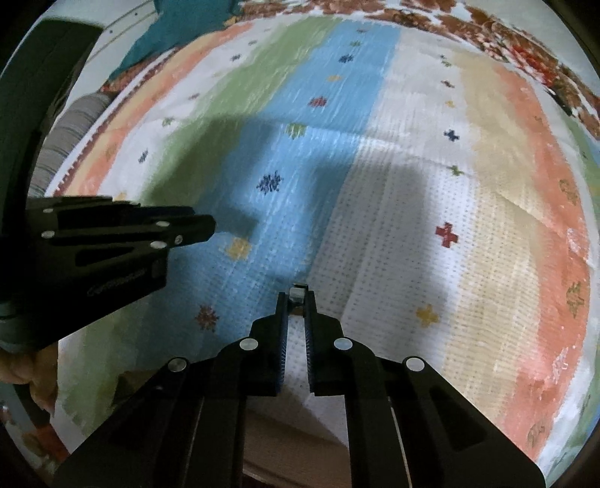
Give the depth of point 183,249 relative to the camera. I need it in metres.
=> 0.175 m
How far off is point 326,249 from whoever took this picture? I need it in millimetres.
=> 155 mm
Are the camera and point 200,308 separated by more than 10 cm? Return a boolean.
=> true
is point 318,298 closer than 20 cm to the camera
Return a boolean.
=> true
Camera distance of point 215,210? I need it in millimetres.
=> 183 mm
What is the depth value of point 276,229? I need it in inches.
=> 6.6 in
